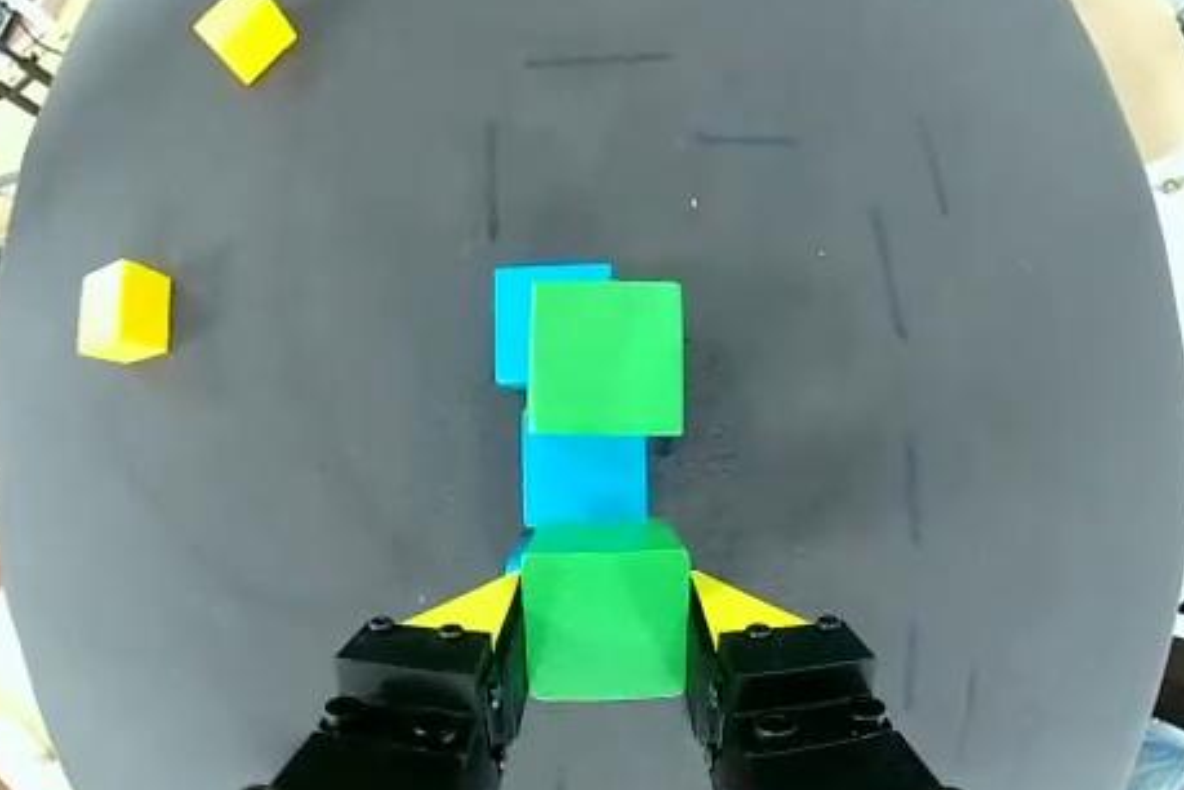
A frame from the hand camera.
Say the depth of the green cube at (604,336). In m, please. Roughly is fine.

Maybe 0.10 m.

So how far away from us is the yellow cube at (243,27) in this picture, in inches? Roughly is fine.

Its depth is about 5 in.

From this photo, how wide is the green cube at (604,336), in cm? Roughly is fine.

It measures about 3 cm.

